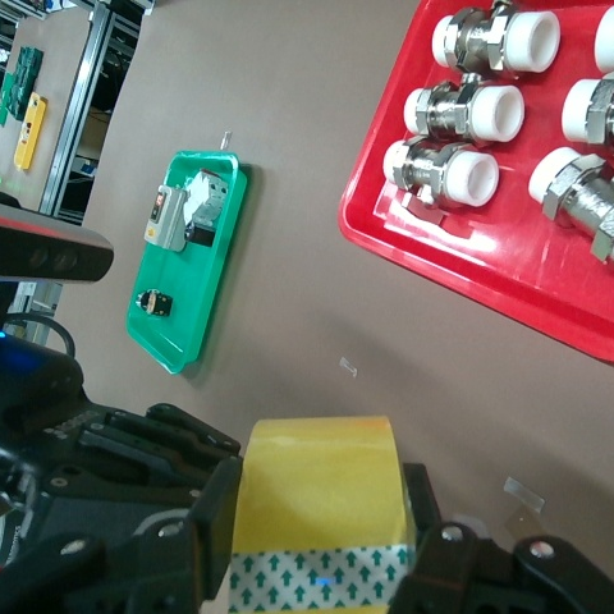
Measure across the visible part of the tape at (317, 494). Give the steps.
Physical span ≈ 5.0 cm
Edges: (236, 515), (413, 515)
Apparent span = 413 − 236 = 177 px
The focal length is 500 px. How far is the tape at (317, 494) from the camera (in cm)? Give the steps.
Depth = focal length × physical span ÷ apparent span = 500 × 5.0 ÷ 177 = 14.1 cm
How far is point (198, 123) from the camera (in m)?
0.870
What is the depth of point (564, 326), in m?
0.327
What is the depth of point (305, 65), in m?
0.652
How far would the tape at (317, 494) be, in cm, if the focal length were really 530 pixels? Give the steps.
Depth = focal length × physical span ÷ apparent span = 530 × 5.0 ÷ 177 = 15.0 cm
